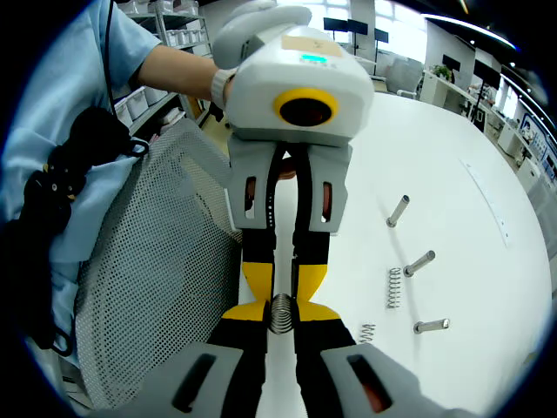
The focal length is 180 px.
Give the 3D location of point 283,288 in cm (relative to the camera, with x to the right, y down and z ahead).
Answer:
(0.1, 8.9, 21.4)

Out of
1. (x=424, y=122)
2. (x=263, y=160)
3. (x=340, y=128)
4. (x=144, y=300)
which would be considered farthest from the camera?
(x=424, y=122)

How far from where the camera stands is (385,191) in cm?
28.4

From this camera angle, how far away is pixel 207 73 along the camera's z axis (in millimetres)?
144

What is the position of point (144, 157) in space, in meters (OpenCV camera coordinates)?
(-0.172, -0.073, 0.173)

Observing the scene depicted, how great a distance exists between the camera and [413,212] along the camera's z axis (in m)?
0.255

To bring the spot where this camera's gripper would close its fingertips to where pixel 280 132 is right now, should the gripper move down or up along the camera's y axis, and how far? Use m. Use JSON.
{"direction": "up", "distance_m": 0.110}

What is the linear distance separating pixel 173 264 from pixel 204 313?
77 mm

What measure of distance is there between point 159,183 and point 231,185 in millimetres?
149

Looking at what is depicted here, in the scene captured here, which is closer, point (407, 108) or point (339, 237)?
point (339, 237)

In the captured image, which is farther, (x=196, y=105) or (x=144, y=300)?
(x=196, y=105)

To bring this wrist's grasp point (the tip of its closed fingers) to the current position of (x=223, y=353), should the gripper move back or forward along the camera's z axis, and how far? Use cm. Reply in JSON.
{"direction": "back", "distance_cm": 7.4}

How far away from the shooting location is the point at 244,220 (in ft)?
0.388

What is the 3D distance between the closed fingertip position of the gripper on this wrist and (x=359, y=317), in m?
0.121

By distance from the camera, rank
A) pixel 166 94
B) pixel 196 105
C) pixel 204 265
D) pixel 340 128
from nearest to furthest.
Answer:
1. pixel 340 128
2. pixel 204 265
3. pixel 166 94
4. pixel 196 105

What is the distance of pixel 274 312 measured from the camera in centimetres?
10.5

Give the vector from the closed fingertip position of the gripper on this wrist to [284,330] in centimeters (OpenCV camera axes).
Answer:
(-0.3, 0.5, -3.3)

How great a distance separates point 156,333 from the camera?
0.136 metres

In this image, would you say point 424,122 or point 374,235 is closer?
point 374,235

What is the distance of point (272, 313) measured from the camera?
103 mm

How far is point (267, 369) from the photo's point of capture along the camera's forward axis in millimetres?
157

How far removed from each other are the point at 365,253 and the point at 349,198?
0.313 ft

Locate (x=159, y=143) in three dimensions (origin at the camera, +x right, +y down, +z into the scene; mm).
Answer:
(-162, -96, 190)

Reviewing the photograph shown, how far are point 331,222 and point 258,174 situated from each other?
0.058 meters

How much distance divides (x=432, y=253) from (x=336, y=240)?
0.435 ft

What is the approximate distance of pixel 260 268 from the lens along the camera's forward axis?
0.392ft

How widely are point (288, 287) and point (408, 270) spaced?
16.3 cm
